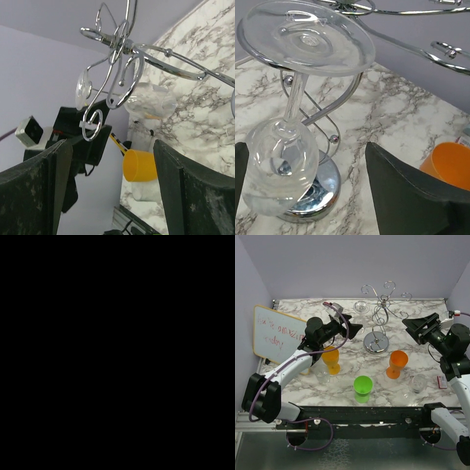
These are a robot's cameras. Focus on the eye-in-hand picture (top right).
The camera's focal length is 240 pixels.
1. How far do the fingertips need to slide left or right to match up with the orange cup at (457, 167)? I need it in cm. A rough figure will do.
21 cm to the right
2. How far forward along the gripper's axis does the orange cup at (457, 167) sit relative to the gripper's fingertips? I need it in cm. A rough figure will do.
about 9 cm
